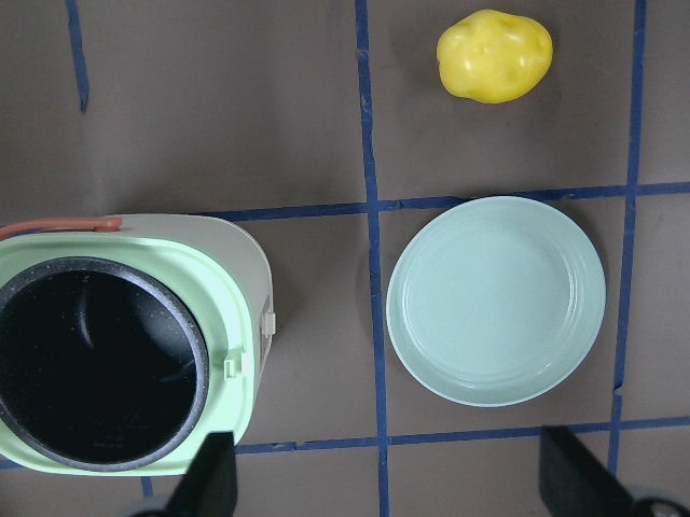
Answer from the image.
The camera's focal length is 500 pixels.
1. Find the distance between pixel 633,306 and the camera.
480 mm
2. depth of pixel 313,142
443 mm
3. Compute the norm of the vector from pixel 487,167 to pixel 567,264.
117 mm
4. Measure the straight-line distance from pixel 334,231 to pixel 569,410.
300 mm
